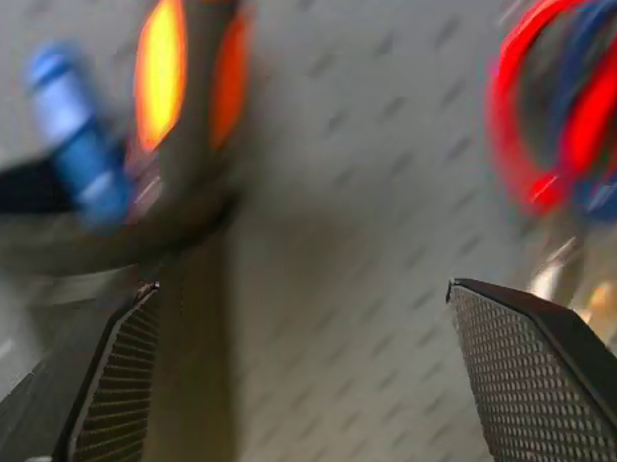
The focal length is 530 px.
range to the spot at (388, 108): 21.5 cm
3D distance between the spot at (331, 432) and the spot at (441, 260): 13.1 cm
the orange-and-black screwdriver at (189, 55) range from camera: 12.2 cm
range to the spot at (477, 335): 10.0 cm
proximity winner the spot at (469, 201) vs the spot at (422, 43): the spot at (422, 43)
